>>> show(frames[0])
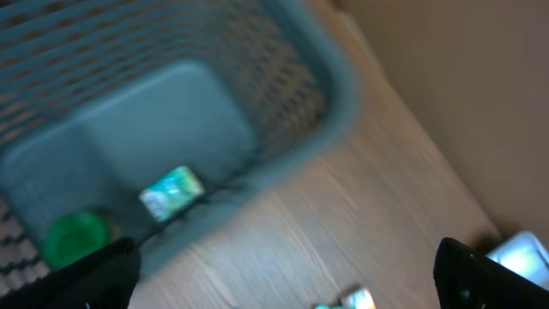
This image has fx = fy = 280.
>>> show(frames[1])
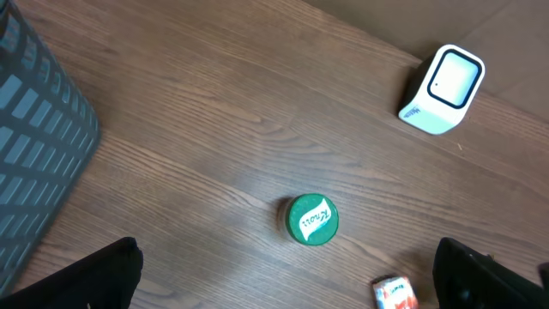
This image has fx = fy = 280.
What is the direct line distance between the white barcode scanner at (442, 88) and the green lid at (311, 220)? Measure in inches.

The distance is about 12.3 in.

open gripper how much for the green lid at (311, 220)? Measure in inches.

2.7 in wide.

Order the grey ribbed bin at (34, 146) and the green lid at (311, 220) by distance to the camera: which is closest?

The grey ribbed bin, I think.

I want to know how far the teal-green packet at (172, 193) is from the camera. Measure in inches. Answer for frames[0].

The camera is 16.8 in from the teal-green packet at (172, 193).

